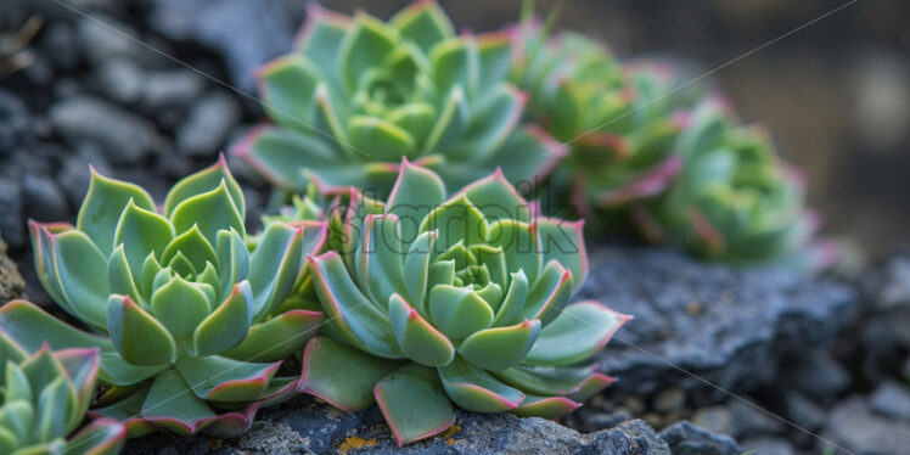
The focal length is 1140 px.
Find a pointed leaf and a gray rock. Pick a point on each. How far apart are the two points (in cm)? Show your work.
Pointed leaf: pixel (352, 308), depth ≈ 32.6 cm
Gray rock: pixel (709, 318), depth ≈ 41.9 cm
Difference across the image ≈ 12.3 cm
Depth difference = 41.9 − 32.6 = 9.3 cm
Distance = √(difference across the image² + depth difference²) = √(12.3² + 9.3²) = 15.4 cm
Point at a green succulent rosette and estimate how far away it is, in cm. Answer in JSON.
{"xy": [453, 307], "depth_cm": 31.7}
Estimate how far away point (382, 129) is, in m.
0.382
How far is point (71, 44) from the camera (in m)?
0.469
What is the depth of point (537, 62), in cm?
45.8
